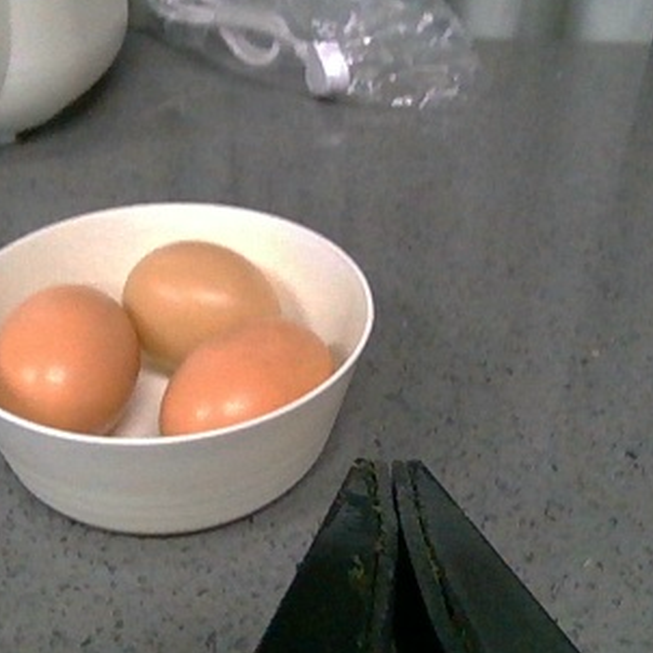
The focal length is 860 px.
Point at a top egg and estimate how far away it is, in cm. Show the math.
Location: (193, 290)
Endpoints: (135, 322), (253, 264)
Apparent size = sqrt((253 - 135)**2 + (322 - 264)**2) = 131 px
Real size ~ 4.1 cm
Distance = focal length * real size / apparent size = 860 * 4.1 / 131 = 26.9 cm
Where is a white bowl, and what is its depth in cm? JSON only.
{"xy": [130, 481], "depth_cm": 20.4}
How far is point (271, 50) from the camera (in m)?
0.564
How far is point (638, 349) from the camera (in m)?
0.310
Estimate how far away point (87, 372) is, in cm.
23.5
